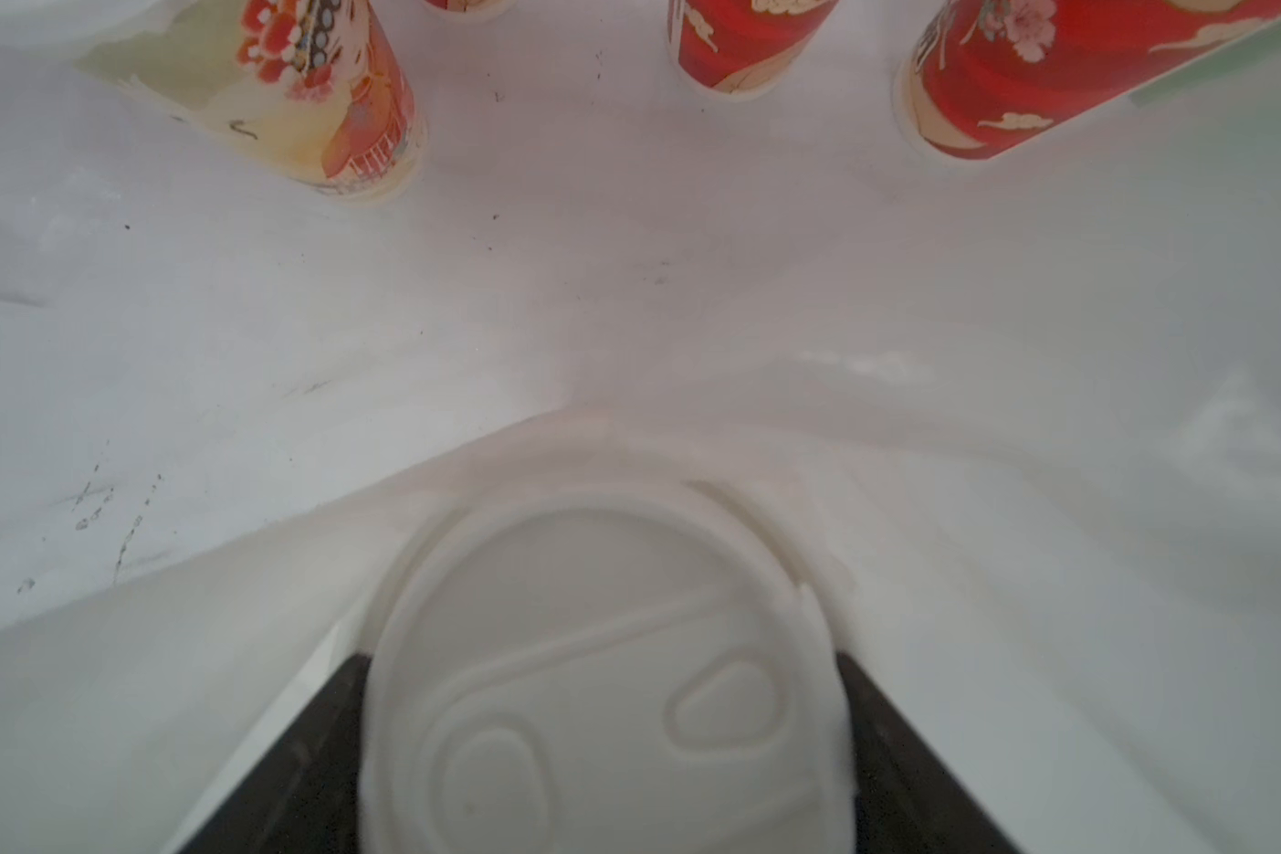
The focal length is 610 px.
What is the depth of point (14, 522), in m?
0.271
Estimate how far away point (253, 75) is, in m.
0.153
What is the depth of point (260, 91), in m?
0.160
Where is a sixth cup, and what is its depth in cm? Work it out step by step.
Position in the image: (591, 773)
Edge pixels: (365, 693), (844, 693)
Size in the image = 844 − 365 = 479 px
Physical size ≈ 6.1 cm
Distance from the camera = focal length × physical size ÷ size in the image = 610 × 6.1 ÷ 479 = 7.8 cm
